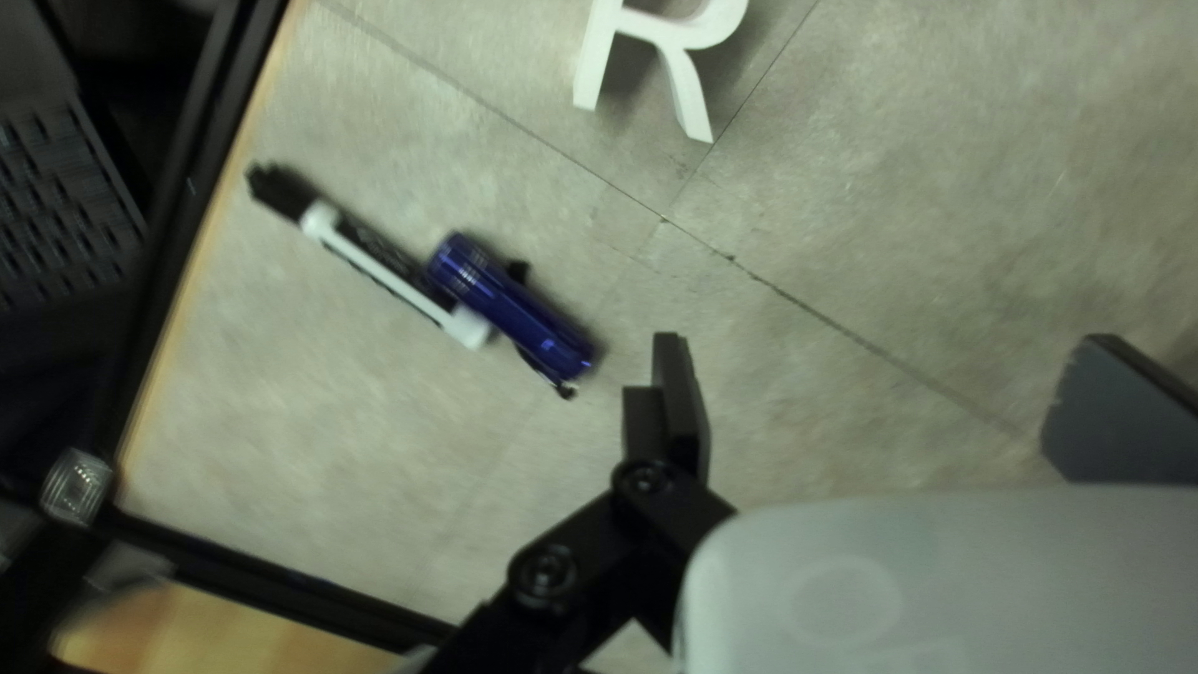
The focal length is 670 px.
What width must the gripper clear to close on the blue flashlight near column 505, row 306?
A: 1.8 inches
B: 0.9 inches
B
I need the actual distance from the blue flashlight near column 505, row 306 to the white-and-black marker near column 388, row 269, not the on-screen one.
A: 1.5 inches
B: 3.1 inches
C: 2.2 inches
C
How long is the blue flashlight near column 505, row 306 at its longest point?
A: 3.5 inches
B: 1.1 inches
C: 1.9 inches
A
From where this photo was taken, how far away is the blue flashlight near column 505, row 306?
A: 25.7 inches
B: 5.6 inches
C: 11.9 inches
D: 2.6 inches
C
